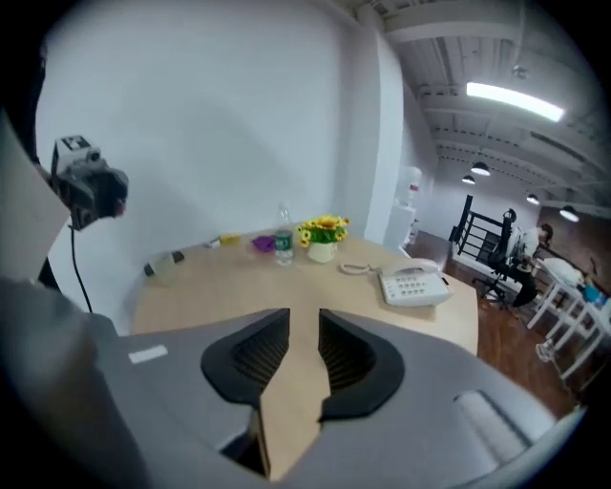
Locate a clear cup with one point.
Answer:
[162,265]

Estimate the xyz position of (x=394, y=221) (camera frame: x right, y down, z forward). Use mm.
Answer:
(1017, -240, 1504)

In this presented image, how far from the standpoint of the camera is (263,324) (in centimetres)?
7.9

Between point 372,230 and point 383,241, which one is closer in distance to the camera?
point 372,230

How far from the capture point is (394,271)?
16.49 inches

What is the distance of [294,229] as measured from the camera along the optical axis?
2.816 feet

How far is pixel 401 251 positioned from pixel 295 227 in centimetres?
135.5

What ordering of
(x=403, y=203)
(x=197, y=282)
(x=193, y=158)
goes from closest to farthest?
(x=197, y=282)
(x=193, y=158)
(x=403, y=203)

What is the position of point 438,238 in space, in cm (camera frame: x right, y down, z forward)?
(382.8, -10.5, 331.5)

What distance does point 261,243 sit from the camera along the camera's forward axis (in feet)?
1.952

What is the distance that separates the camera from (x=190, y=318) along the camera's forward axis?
27.6 cm

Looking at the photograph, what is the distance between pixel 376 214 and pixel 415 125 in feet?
9.951

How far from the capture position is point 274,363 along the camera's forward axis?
82 millimetres

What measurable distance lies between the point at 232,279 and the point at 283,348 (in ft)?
1.319

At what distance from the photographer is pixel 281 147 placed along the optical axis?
0.698m

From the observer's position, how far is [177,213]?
1.653ft

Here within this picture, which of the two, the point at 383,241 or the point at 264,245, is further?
the point at 383,241

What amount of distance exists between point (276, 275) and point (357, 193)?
3.073 ft
